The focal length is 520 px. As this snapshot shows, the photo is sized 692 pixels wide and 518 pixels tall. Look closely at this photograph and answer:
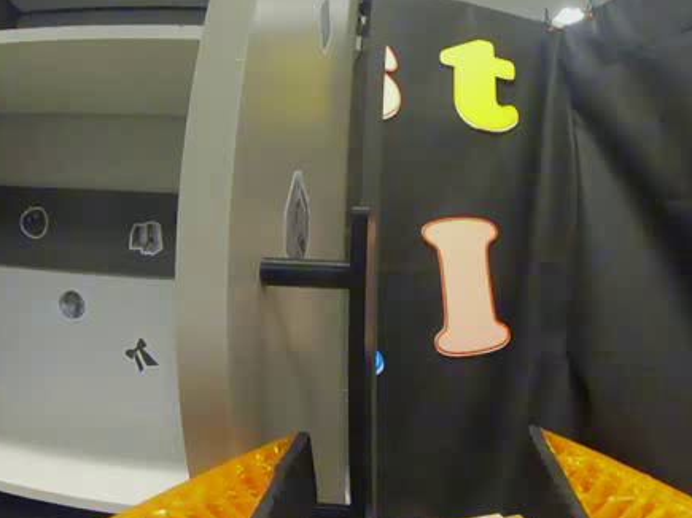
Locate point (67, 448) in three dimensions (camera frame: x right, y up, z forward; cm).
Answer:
(-31.0, -23.7, 45.7)

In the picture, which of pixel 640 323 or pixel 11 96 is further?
pixel 640 323

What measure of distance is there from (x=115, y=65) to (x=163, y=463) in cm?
43.9

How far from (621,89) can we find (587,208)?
12.20 inches

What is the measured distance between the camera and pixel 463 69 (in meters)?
1.04

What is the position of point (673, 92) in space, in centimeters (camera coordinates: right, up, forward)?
(62.6, 36.0, 77.9)

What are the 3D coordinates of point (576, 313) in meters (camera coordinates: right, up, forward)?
(0.477, -0.138, 0.976)

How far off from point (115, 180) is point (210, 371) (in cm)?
51.1

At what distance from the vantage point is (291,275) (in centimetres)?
16.4

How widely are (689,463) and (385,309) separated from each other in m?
0.66

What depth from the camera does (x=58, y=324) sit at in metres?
0.57

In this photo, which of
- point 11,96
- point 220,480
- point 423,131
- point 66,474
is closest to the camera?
point 220,480

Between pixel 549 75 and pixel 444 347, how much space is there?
79.5cm

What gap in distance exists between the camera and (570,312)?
997mm

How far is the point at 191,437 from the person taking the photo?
0.456 ft

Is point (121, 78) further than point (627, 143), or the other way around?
point (627, 143)

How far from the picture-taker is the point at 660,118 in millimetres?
812

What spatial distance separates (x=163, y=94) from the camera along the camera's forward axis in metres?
0.49

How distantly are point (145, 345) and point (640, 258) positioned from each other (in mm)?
865

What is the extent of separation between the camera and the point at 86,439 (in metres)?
0.49

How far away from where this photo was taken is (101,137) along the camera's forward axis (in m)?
0.56

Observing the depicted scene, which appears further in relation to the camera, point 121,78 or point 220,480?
point 121,78

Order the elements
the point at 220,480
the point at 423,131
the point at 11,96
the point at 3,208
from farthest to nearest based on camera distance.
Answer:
the point at 423,131 > the point at 3,208 > the point at 11,96 > the point at 220,480
